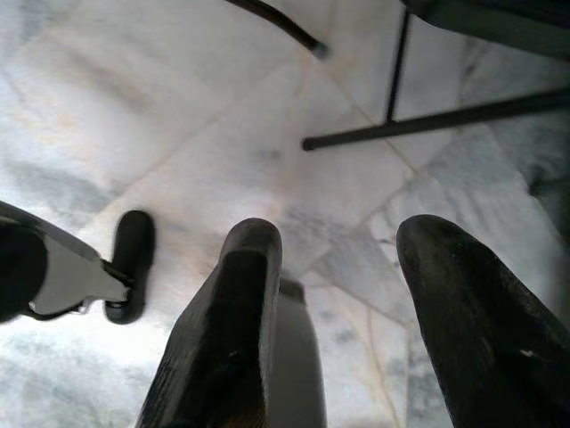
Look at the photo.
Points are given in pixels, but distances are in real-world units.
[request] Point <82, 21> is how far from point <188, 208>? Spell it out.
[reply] thirty-six centimetres
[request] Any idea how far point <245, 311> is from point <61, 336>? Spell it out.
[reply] sixty-nine centimetres
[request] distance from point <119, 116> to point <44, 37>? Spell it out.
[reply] eighteen centimetres
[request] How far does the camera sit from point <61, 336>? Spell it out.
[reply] sixty-one centimetres
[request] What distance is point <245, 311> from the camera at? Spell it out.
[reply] six centimetres
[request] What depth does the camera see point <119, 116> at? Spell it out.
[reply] sixty-two centimetres
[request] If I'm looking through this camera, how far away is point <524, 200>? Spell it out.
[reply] sixty-six centimetres
